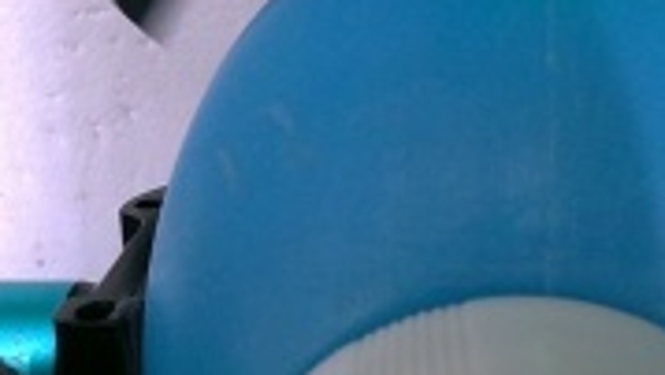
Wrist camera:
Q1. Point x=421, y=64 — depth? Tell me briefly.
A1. The z-distance from the camera to point x=421, y=64 is 0.082 m.

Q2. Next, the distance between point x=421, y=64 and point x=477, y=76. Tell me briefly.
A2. In the real scene, point x=421, y=64 and point x=477, y=76 are separated by 0.006 m, point to point.

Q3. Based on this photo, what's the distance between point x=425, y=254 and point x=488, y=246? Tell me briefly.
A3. In the real scene, point x=425, y=254 and point x=488, y=246 are separated by 0.006 m, point to point.

